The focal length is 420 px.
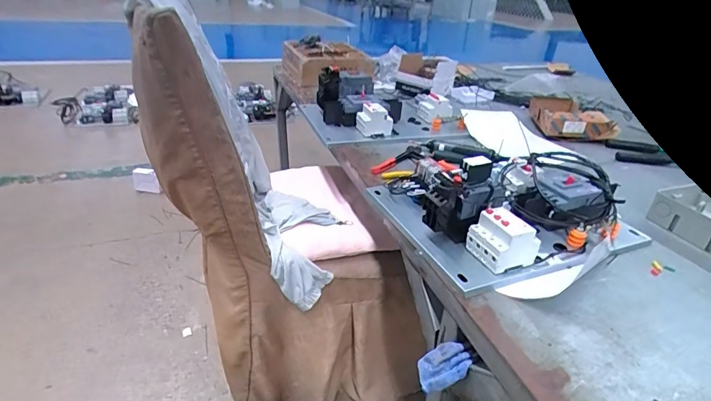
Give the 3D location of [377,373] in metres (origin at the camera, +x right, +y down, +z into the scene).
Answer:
(0.057, 0.436, 1.060)

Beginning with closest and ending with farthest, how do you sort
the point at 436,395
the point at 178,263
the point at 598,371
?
the point at 598,371 → the point at 436,395 → the point at 178,263

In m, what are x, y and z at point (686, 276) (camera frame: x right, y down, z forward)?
(0.524, 0.120, 0.664)

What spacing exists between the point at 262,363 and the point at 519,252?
618 mm

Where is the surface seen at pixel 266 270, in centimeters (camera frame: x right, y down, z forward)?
(-18.3, 14.5, 86.6)

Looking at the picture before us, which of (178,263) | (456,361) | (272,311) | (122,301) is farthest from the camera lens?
(178,263)

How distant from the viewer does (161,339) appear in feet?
4.138

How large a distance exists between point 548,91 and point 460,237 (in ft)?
3.496

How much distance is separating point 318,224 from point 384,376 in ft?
1.435

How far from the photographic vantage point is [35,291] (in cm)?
136.5

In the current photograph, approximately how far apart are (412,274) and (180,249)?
46.07 inches

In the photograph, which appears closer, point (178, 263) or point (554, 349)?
point (554, 349)

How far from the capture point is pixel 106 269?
1.482m

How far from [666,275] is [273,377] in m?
0.780

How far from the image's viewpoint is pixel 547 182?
760mm

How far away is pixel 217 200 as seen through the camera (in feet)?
2.443

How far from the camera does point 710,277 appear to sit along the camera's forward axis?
673mm

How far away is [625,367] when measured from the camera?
1.639ft

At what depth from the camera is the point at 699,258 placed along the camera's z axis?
73.1cm

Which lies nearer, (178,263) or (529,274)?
(529,274)

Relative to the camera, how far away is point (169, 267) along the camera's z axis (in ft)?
4.997

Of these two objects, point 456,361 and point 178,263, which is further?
point 178,263

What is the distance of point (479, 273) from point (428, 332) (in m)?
0.158
